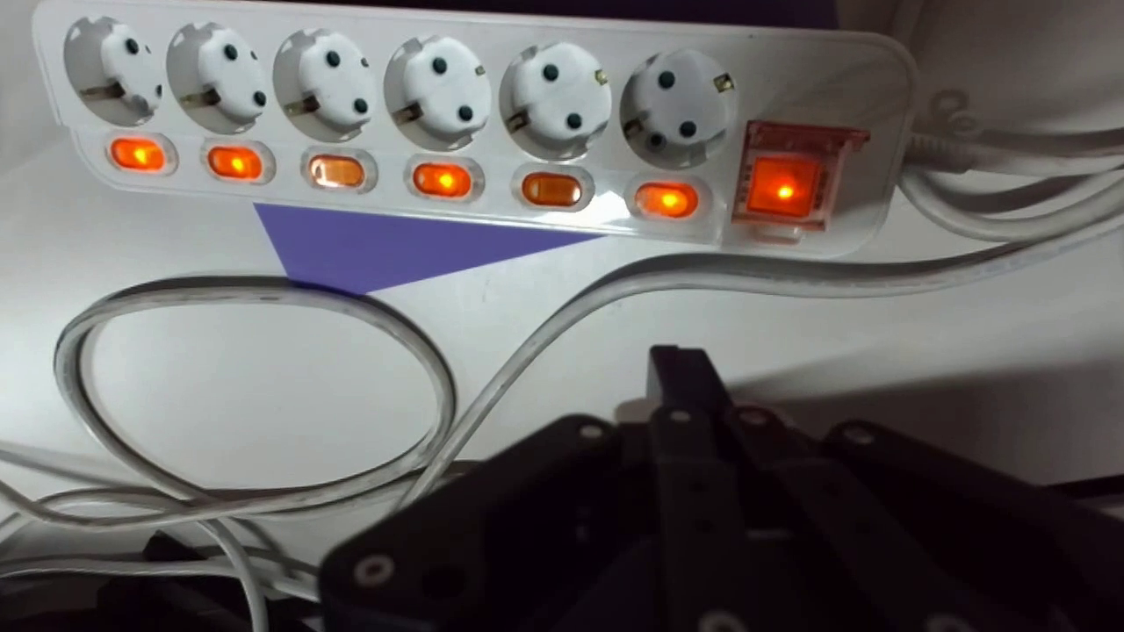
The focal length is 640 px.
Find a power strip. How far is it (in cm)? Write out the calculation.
Position in the image: (567, 124)
Endpoints: (52, 102), (902, 150)
Apparent size = sqrt((902 - 52)^2 + (150 - 102)^2) = 851 px
Actual size: about 31.2 cm
Depth = focal length * actual size / apparent size = 640 * 31.2 / 851 = 23.5 cm
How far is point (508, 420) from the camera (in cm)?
33.1
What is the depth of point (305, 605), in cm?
7.8
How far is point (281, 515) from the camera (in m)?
0.38
